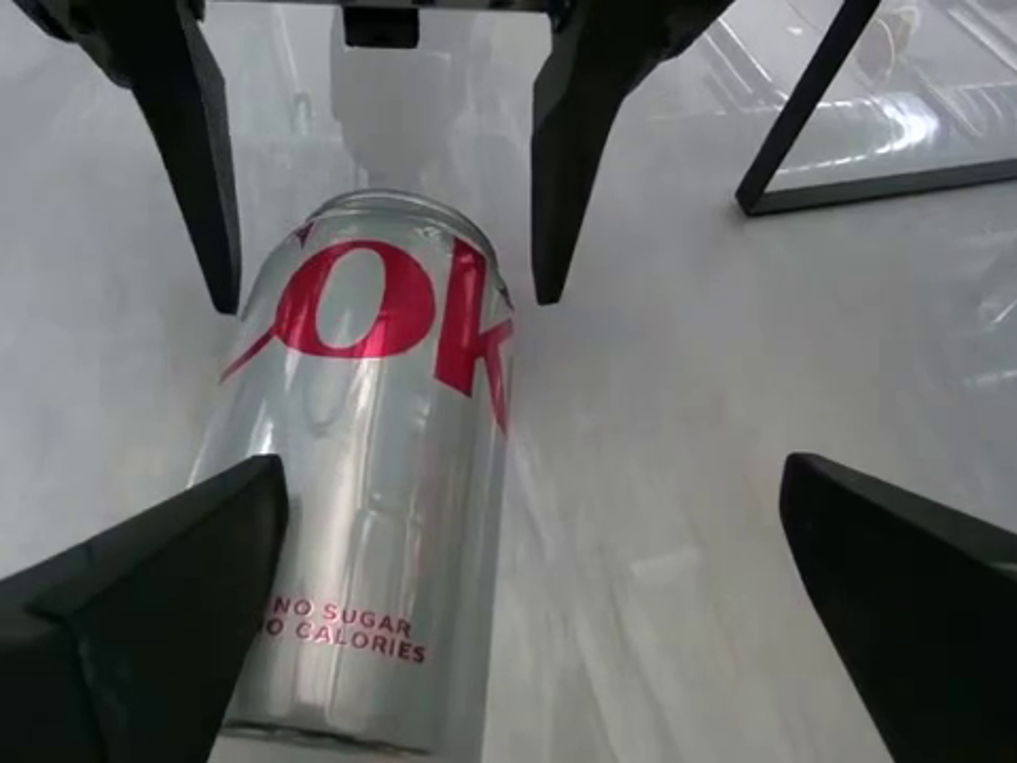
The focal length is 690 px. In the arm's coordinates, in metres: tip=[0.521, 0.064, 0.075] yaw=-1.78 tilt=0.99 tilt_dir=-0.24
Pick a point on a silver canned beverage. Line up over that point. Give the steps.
Silver canned beverage: at (367, 378)
Where the gripper would land: (497, 631)
Error right in the picture ≈ -0.029 m
Error up in the picture ≈ 0.021 m
Picture right, in the arm's axes = (cos(yaw), sin(yaw)) = (cos(-1.78), sin(-1.78)) = (-0.208, -0.978)
Picture up, in the arm's axes = (-sin(yaw), cos(yaw)) = (0.978, -0.208)
Move = error right · picture right + error up · picture up = -0.029 · (-0.208, -0.978) + 0.021 · (0.978, -0.208) = (0.027, 0.024) m
Target = tip + move = (0.521, 0.064) + (0.027, 0.024) = (0.548, 0.088) m
Length of the move = √(0.027² + 0.024²) = 0.036 m
Lined up already (within 0.02 m)? 0.036 ≥ 0.02, so no
